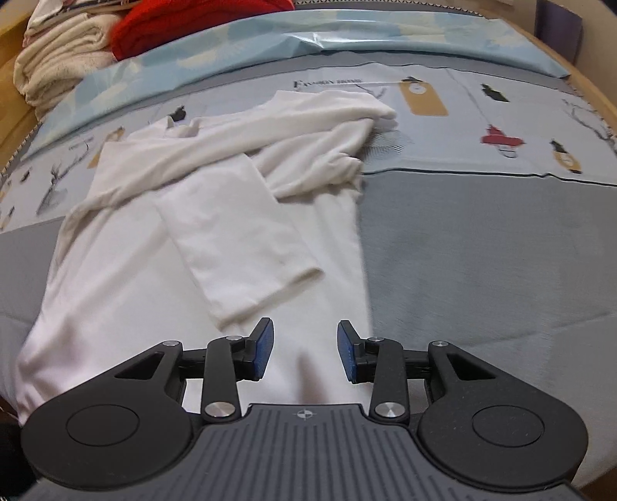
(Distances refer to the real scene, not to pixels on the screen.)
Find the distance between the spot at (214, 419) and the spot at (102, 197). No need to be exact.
438mm
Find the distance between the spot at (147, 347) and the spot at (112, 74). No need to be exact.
893mm
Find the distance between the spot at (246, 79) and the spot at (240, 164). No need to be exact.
315mm
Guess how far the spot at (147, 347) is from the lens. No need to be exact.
Looks like 242mm.
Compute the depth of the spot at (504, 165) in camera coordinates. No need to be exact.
About 297mm.
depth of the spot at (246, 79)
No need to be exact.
It's 503mm away.
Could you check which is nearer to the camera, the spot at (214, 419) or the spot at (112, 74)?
the spot at (214, 419)
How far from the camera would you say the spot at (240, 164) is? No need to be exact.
It's roughly 324mm from the lens.
